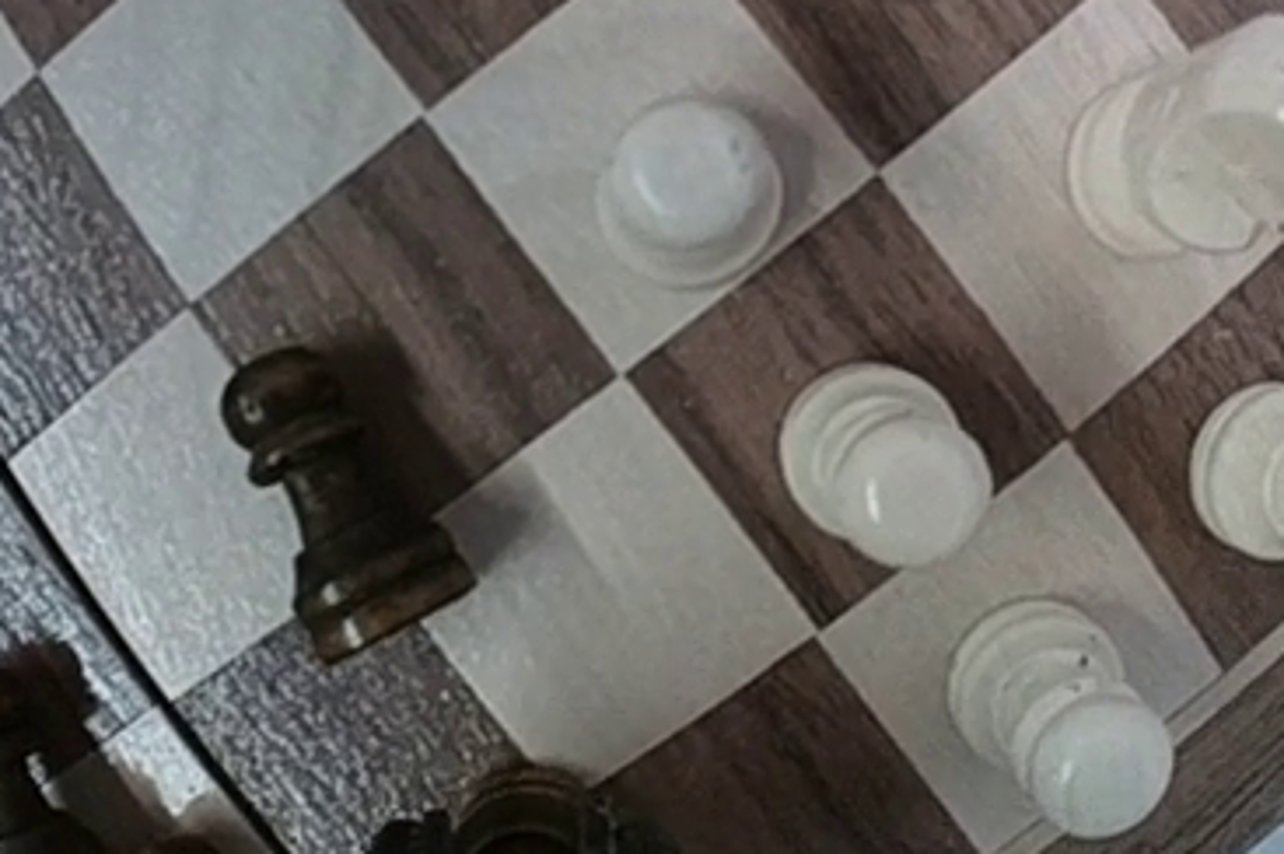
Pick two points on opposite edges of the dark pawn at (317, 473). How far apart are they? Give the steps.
Actual size ≈ 2.7 cm
Endpoints: (255, 359), (403, 629)
Size in the image = √((403 - 255)² + (629 - 359)²) = 308 px
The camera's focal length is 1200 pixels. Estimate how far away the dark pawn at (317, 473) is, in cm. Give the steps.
Depth = focal length × actual size / size in the image = 1200 × 2.7 / 308 = 10.5 cm
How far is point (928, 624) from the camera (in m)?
0.102
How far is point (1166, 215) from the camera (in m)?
0.084
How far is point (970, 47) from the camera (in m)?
0.104
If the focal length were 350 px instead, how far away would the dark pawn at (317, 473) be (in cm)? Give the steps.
Depth = focal length × actual size / size in the image = 350 × 2.7 / 308 = 3.1 cm
